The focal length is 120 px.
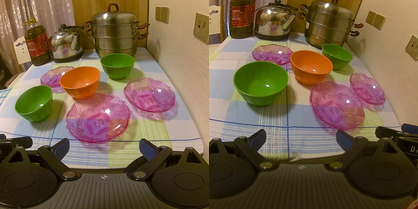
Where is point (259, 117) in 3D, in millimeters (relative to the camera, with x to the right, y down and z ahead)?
(-145, 36, 301)

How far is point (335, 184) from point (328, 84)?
37.9 cm

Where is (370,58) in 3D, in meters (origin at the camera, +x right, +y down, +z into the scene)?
(0.355, -0.273, 0.638)

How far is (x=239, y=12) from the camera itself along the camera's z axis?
407 millimetres

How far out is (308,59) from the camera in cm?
45.2

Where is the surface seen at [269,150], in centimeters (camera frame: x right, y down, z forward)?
(-10.3, 11.2, 25.5)

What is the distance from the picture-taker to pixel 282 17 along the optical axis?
0.513 meters

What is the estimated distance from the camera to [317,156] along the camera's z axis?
0.279 meters

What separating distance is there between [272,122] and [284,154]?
9.4cm

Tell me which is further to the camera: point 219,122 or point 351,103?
point 351,103

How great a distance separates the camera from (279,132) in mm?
293

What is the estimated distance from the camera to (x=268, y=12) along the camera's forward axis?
1.570 ft

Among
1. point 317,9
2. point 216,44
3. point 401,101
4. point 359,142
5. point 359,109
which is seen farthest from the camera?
point 216,44

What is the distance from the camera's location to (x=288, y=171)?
0.054m

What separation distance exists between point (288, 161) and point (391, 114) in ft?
1.558

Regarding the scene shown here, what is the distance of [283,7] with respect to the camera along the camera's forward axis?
1.656ft

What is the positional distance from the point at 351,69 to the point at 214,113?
2.069ft

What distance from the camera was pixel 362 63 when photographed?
0.704 meters

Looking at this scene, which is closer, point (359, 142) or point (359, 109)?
point (359, 142)

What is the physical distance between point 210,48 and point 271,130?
1.483m

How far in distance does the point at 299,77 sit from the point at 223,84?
0.269 meters

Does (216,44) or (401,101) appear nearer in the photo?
(401,101)

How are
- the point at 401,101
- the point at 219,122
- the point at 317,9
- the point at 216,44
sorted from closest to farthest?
the point at 219,122
the point at 401,101
the point at 317,9
the point at 216,44
